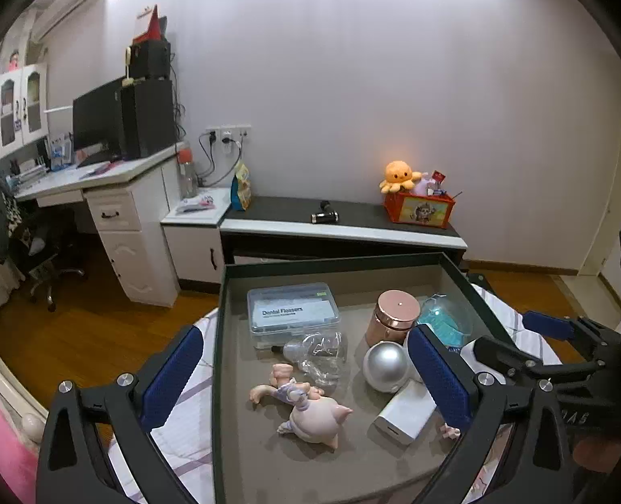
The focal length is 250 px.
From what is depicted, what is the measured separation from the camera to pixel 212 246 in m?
1.07

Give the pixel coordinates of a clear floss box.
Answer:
[291,314]

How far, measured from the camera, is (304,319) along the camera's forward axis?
0.759 feet

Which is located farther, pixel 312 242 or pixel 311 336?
pixel 312 242

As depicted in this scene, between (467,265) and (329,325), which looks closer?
(329,325)

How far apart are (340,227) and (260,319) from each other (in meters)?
0.89

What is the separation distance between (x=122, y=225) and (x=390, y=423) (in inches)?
44.04

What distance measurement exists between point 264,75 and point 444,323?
1.24 metres

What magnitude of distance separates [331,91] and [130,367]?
5.206 feet

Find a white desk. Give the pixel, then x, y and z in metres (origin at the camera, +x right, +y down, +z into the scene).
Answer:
[107,179], at (-0.793, -0.291, 0.704)

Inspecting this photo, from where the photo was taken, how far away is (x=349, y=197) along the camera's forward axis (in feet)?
4.36

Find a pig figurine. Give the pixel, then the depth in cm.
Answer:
(309, 413), 14.9 cm

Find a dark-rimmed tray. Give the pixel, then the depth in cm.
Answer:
(220,352), 18.2 cm

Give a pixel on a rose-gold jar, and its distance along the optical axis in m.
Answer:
(394, 316), 0.212 m

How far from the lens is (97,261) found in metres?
1.34

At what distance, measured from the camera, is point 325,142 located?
45.95 inches

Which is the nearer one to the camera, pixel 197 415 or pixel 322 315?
pixel 197 415

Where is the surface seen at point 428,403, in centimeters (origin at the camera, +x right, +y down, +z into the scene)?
(10.2, 12.9, 16.6)

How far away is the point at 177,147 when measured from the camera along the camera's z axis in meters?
1.06

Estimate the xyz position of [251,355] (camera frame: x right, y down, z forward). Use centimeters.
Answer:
(-5.8, 10.2, 22.6)

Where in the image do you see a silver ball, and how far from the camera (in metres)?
(385, 366), 0.187 metres

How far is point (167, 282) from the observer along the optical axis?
3.597 feet

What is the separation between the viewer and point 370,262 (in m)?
0.29
